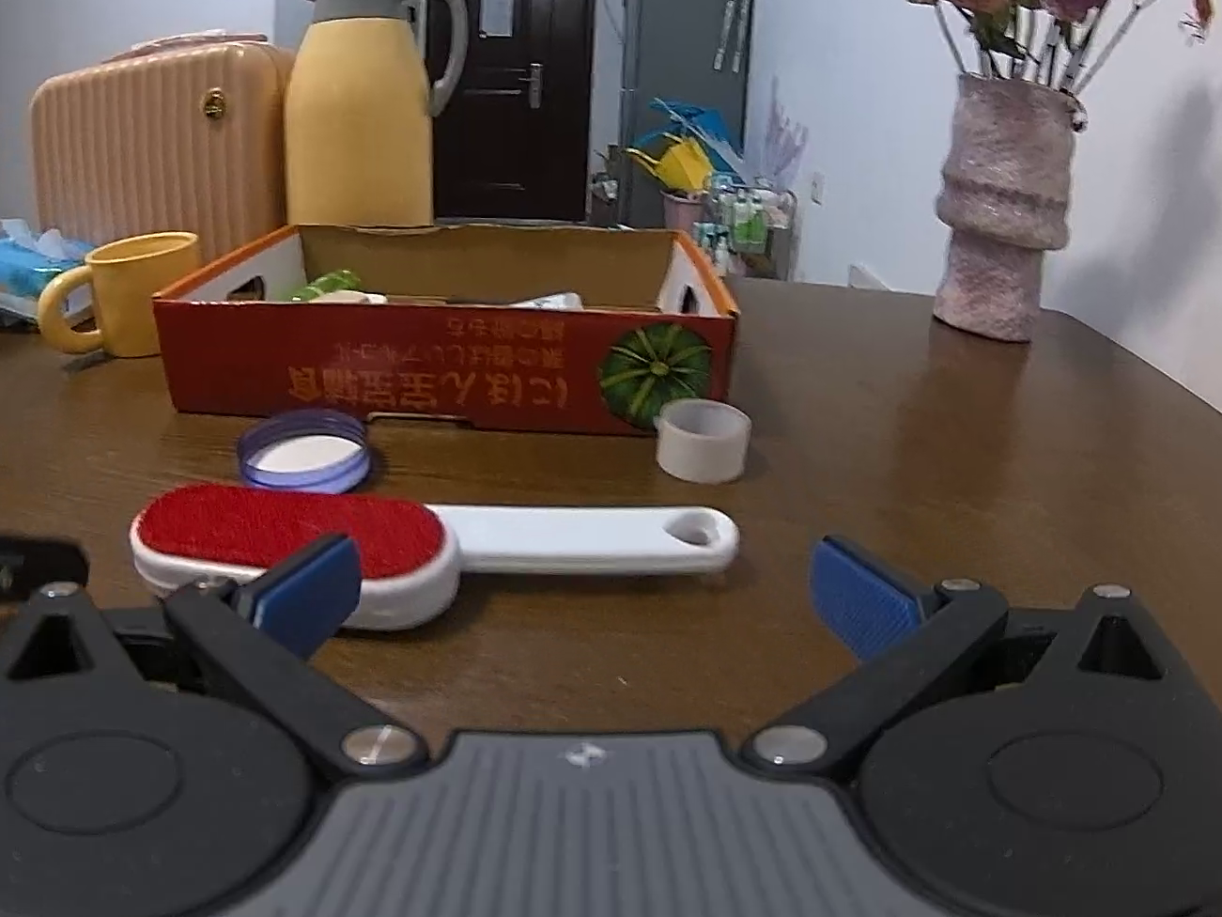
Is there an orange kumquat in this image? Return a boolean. false
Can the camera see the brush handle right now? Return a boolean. true
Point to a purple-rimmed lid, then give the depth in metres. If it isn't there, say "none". (303, 446), 0.339 meters
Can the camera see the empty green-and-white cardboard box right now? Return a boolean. false
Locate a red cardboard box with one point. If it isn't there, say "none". (446, 365)
